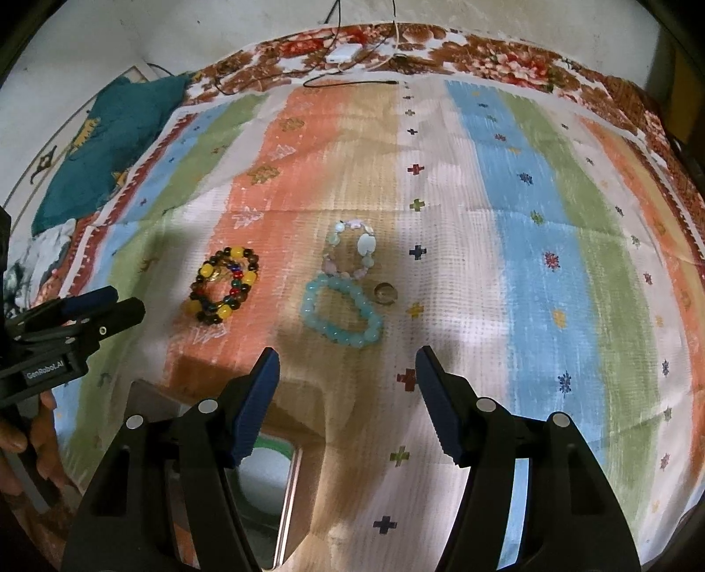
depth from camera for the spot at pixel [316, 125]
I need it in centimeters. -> 37.3 centimeters
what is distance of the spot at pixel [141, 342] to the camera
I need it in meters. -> 0.230 meters
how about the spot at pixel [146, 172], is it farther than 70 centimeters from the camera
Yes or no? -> no
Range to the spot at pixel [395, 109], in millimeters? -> 379 millimeters
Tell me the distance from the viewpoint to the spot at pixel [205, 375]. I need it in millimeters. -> 210 millimeters
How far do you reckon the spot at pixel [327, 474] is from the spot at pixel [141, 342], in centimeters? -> 23.9 centimeters
